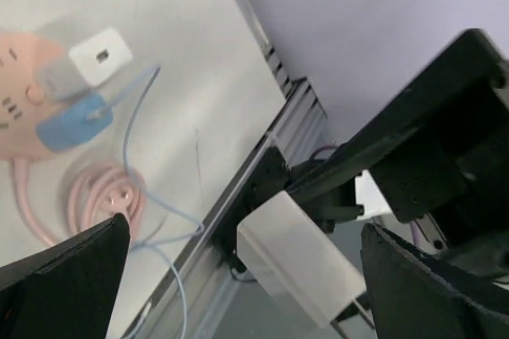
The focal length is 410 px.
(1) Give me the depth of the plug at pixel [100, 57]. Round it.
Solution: I'd estimate 31 cm.
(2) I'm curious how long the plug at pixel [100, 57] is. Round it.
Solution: About 7 cm, I think.
